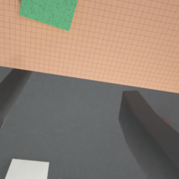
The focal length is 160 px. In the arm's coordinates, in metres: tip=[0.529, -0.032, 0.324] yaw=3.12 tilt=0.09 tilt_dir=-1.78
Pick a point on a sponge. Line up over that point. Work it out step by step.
Sponge: at (49, 8)
Going straight down, the gripper lands at: (67, 31)
Offset right in the picture ≈ -0.034 m
Offset up in the picture ≈ 0.052 m
Picture right, in the arm's axes = (cos(yaw), sin(yaw)) = (cos(3.12), sin(3.12)) = (-1.000, 0.022)
Picture up, in the arm's axes = (-sin(yaw), cos(yaw)) = (-0.022, -1.000)
Move = offset right × picture right + offset up × picture up = -0.034 × (-1.000, 0.022) + 0.052 × (-0.022, -1.000) = (0.033, -0.053) m
Goal = tip + move = (0.529, -0.032) + (0.033, -0.053) = (0.562, -0.085) m
Distance to move = √(0.033² + (-0.053)²) = 0.062 m
Lined up to begin with (within 0.02 m)? 0.062 ≥ 0.02, so no
